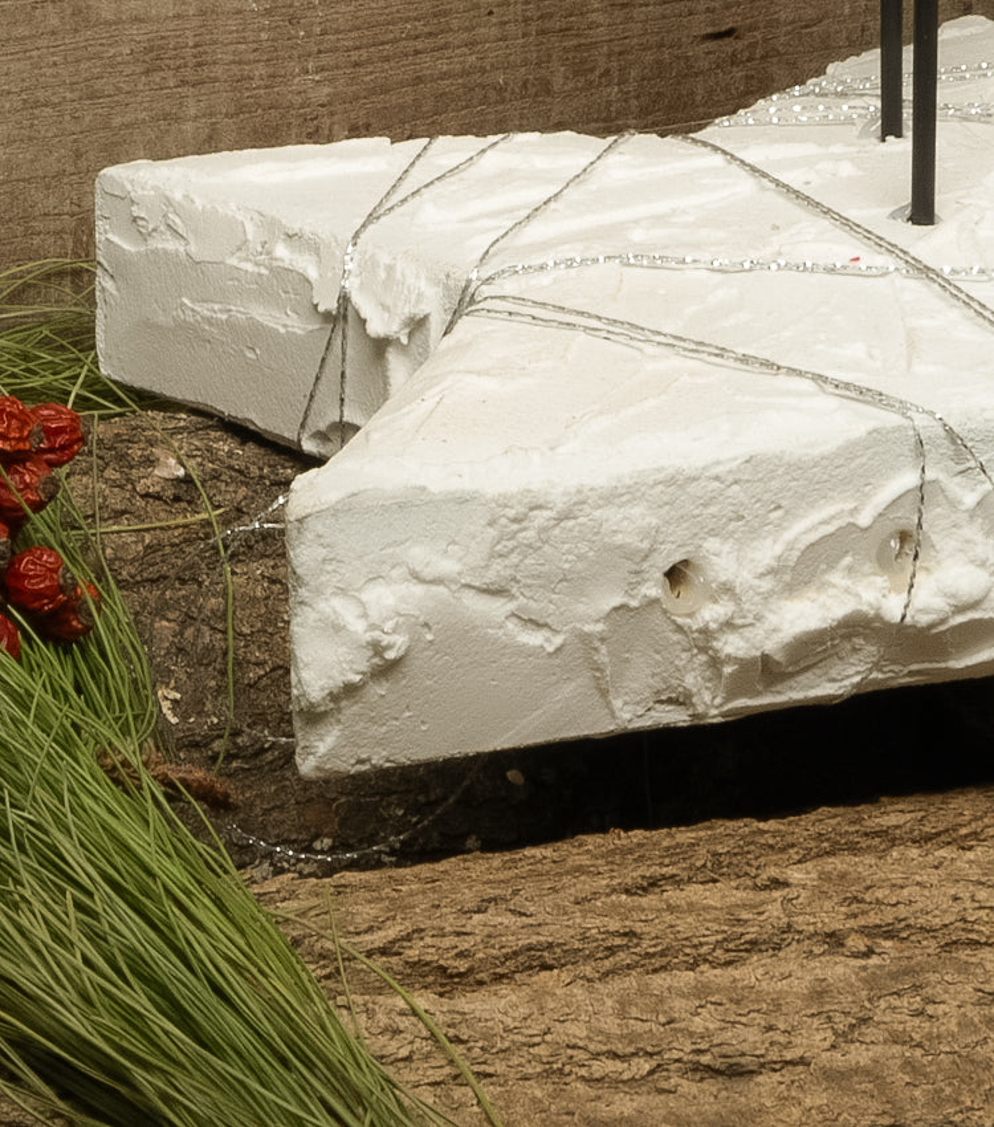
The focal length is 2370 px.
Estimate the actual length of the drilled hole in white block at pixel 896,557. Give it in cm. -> 1.0 centimeters
